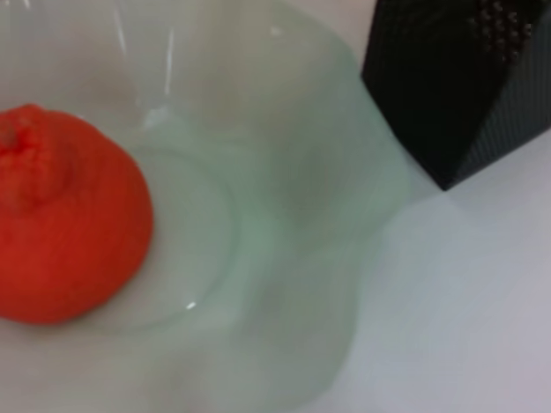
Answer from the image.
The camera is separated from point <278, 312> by 8.9 in.
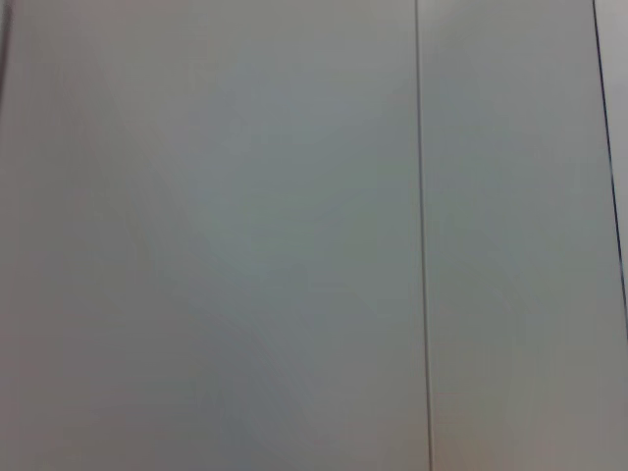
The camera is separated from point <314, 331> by 20.4 in.
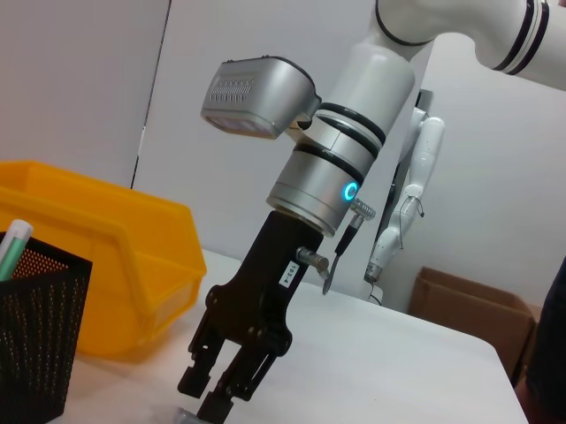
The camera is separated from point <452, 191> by 107.5 in.
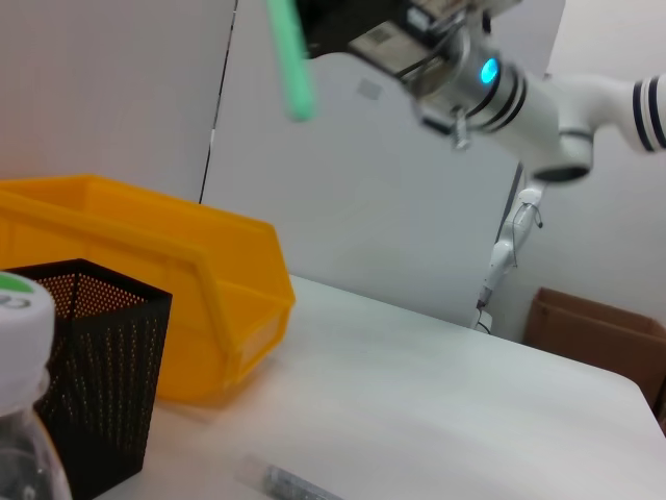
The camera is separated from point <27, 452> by 5.1 in.
